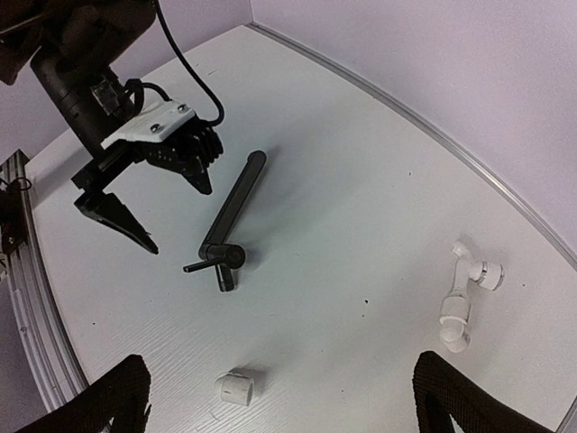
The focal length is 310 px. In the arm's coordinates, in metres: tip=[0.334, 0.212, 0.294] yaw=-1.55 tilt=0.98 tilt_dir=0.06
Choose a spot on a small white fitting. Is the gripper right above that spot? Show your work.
Small white fitting: at (235, 388)
Where the gripper would land: (299, 376)
Error right in the picture ≈ -0.068 m
Error up in the picture ≈ -0.015 m
Picture right, in the arm's axes = (cos(yaw), sin(yaw)) = (cos(-1.55), sin(-1.55)) = (0.021, -1.000)
Picture up, in the arm's axes = (-sin(yaw), cos(yaw)) = (1.000, 0.021)
Move = error right × picture right + error up × picture up = -0.068 × (0.021, -1.000) + (-0.015) × (1.000, 0.021) = (-0.016, 0.068) m
Goal = tip + move = (0.334, 0.212) + (-0.016, 0.068) = (0.318, 0.280) m
Length of the move = √((-0.016)² + 0.068²) = 0.070 m
Lined up (within 0.02 m)? 0.070 ≥ 0.02, so no
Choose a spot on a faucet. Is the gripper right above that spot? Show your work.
Faucet: at (488, 274)
Where the gripper would land: (299, 376)
Error right in the picture ≈ 0.261 m
Error up in the picture ≈ 0.105 m
Picture right, in the arm's axes = (cos(yaw), sin(yaw)) = (cos(-1.55), sin(-1.55)) = (0.021, -1.000)
Picture up, in the arm's axes = (-sin(yaw), cos(yaw)) = (1.000, 0.021)
Move = error right × picture right + error up × picture up = 0.261 × (0.021, -1.000) + 0.105 × (1.000, 0.021) = (0.110, -0.259) m
Goal = tip + move = (0.334, 0.212) + (0.110, -0.259) = (0.444, -0.047) m
Length of the move = √(0.110² + (-0.259)²) = 0.281 m
Lined up (within 0.02 m)? 0.281 ≥ 0.02, so no
